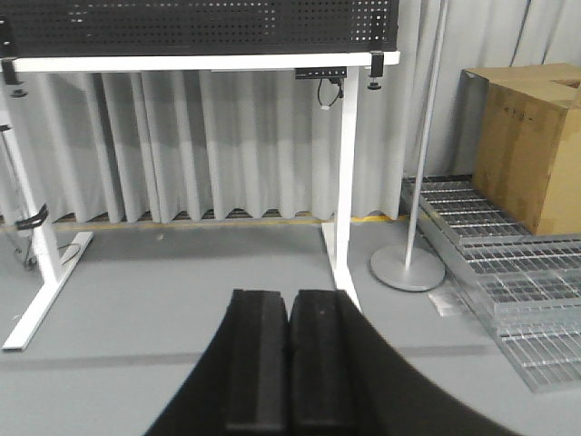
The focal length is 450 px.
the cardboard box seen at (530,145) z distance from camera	1.55 m
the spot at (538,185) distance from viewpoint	1.52 m
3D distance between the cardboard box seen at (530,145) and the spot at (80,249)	1.75 m
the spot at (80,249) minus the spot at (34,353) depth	0.48 m
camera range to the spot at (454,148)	2.20 m
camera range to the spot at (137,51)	1.09 m
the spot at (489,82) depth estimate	1.77 m
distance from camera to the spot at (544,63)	2.01 m
